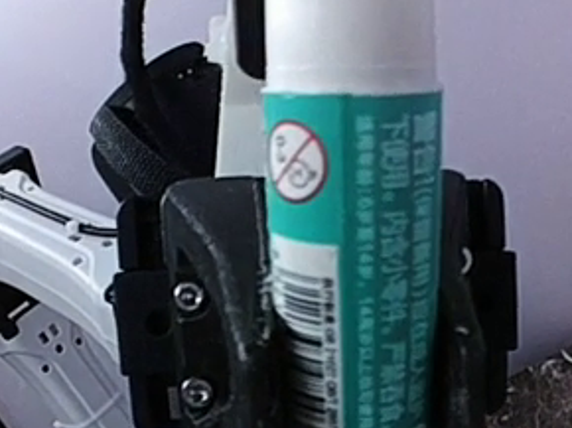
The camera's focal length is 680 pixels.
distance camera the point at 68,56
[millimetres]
647 mm
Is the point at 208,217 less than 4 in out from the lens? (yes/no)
no
